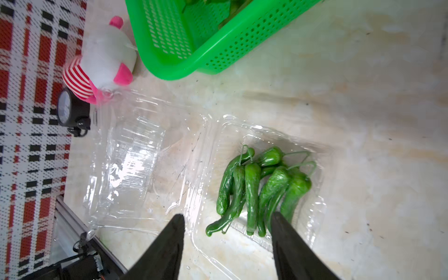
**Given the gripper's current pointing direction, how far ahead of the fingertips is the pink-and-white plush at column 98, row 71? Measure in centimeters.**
26.8 centimeters

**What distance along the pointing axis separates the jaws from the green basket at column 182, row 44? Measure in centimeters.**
24.3 centimeters

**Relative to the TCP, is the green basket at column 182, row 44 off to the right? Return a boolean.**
False

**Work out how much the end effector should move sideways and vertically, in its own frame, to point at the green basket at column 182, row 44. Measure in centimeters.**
7.4 centimeters to the left, 10.2 centimeters up

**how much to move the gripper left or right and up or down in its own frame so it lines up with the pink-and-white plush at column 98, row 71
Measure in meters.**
0.252 meters to the left, 0.059 meters up

